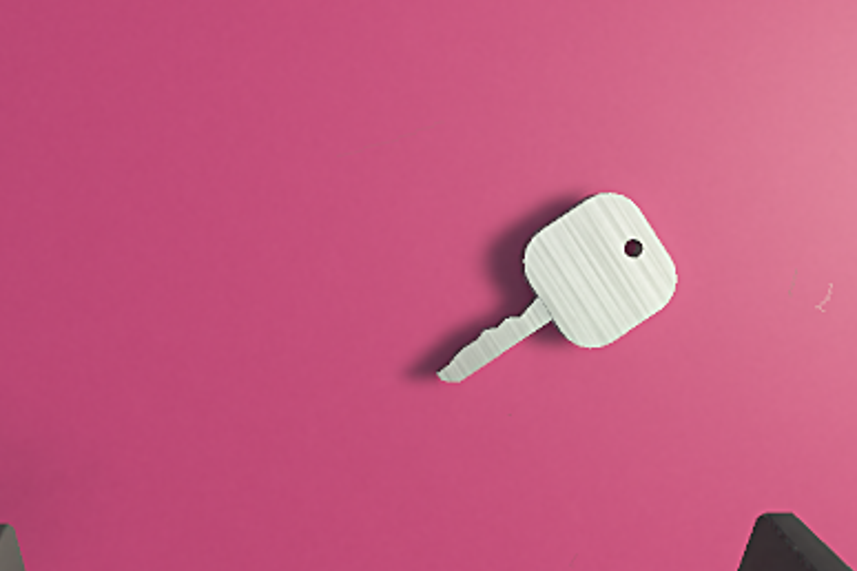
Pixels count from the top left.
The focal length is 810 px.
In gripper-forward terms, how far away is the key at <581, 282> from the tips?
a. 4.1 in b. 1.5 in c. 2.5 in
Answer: c. 2.5 in
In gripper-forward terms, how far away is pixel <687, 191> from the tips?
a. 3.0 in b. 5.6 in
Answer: a. 3.0 in
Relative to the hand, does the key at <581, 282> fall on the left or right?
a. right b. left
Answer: a. right
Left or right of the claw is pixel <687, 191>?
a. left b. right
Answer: b. right
